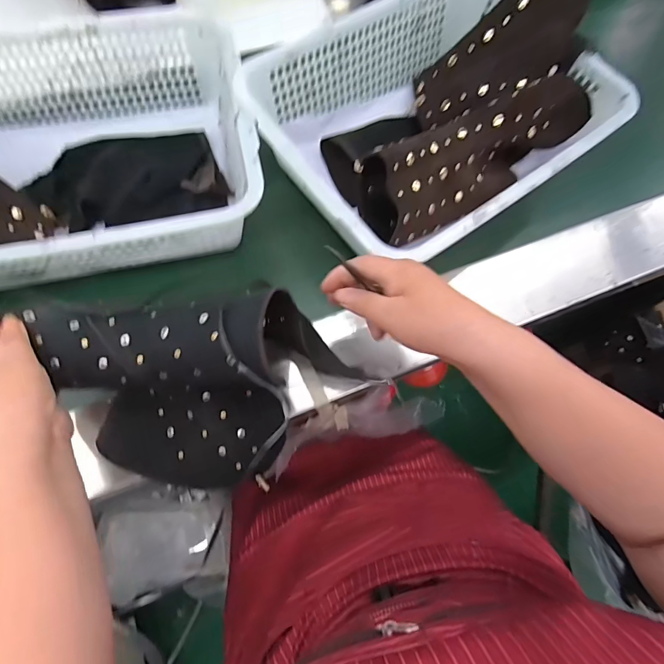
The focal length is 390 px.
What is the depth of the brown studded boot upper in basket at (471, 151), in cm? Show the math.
Opposite edges: (358, 213), (589, 104)
Physical size ≈ 30.4 cm
Size in pixels = √((589 − 358)² + (213 − 104)²) = 255 px
Distance from the camera = focal length × physical size ÷ size in pixels = 390 × 30.4 ÷ 255 = 46.5 cm
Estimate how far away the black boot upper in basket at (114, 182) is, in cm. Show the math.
Opposite edges: (21, 191), (214, 158)
Physical size ≈ 23.7 cm
Size in pixels = √((214 − 21)² + (191 − 158)²) = 196 px
Distance from the camera = focal length × physical size ÷ size in pixels = 390 × 23.7 ÷ 196 = 47.2 cm
